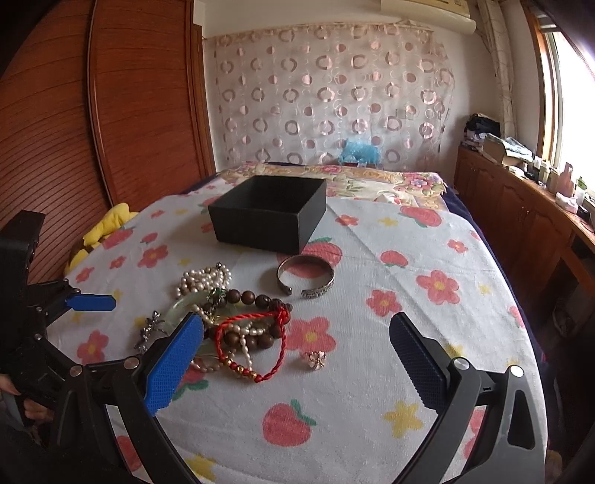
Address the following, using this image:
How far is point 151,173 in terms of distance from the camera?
925 mm

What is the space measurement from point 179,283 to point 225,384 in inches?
5.63

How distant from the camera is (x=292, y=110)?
1.82 meters

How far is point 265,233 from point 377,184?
1.12 meters

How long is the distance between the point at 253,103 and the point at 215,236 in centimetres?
207.4

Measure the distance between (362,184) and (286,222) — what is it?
1081 mm

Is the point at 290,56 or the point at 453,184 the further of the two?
the point at 453,184

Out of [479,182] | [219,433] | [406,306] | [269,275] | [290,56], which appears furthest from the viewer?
[290,56]

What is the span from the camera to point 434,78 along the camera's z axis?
4.225 ft

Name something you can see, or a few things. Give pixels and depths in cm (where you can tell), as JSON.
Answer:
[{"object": "wooden wardrobe", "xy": [112, 112]}, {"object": "small flower ring", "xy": [315, 359]}, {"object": "red cord bracelet", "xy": [253, 344]}, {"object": "open black box", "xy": [270, 212], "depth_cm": 25.2}, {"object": "silver cuff", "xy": [306, 277], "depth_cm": 24.6}]

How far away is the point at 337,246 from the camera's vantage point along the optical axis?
289 mm

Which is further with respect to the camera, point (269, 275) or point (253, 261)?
point (253, 261)

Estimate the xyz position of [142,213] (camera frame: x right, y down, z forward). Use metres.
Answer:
(-0.350, -0.085, 0.433)

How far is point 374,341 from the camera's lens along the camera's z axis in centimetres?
17.6

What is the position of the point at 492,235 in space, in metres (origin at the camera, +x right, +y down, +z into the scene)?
(1.375, -0.113, 1.168)

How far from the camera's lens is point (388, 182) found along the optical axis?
122.9 cm

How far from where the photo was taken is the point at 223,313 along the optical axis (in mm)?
203

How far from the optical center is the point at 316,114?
180.7cm
